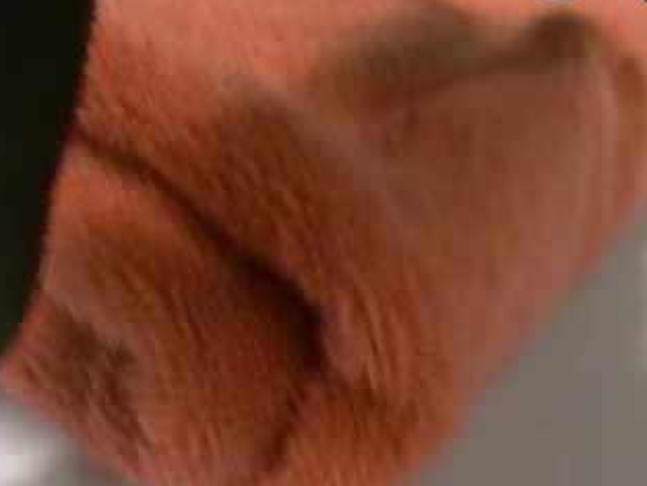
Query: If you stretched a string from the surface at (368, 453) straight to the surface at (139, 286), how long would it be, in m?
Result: 0.035
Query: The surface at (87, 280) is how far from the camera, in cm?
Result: 10.5
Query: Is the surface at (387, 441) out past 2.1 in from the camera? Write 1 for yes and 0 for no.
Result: 1
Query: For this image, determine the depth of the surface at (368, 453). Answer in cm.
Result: 10.1
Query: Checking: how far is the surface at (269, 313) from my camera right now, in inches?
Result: 4.1
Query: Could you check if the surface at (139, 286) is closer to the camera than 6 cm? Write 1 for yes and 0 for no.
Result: 0
